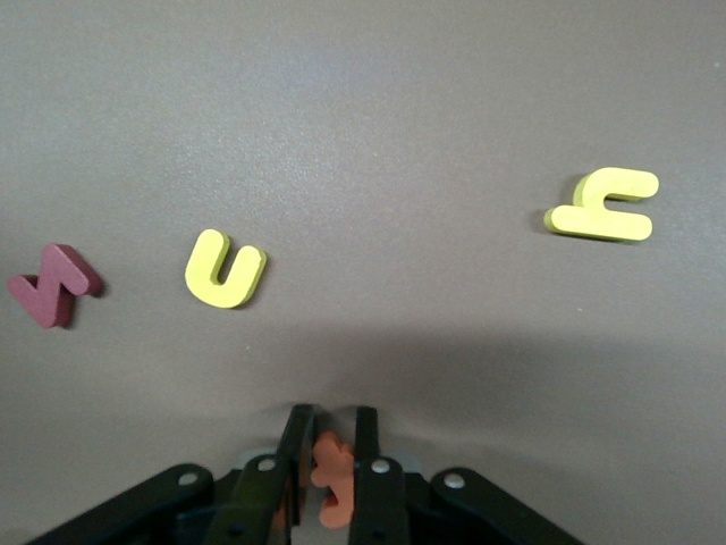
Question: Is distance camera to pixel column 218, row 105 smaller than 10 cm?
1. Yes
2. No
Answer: 2.

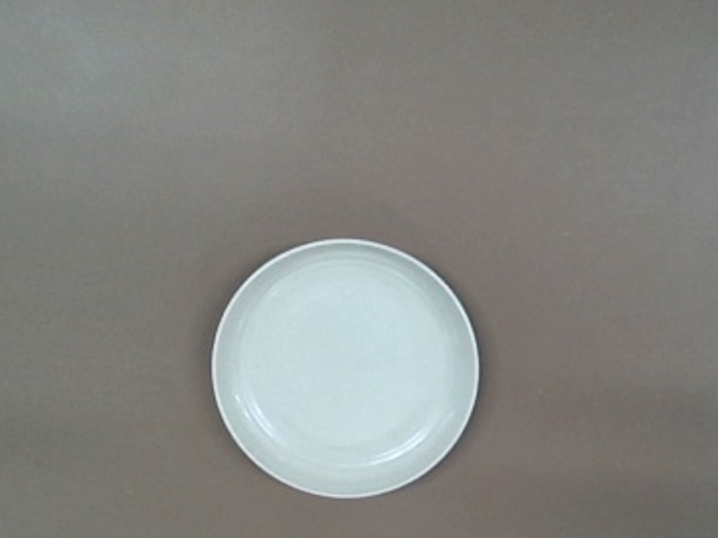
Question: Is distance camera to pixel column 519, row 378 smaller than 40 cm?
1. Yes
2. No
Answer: 2.

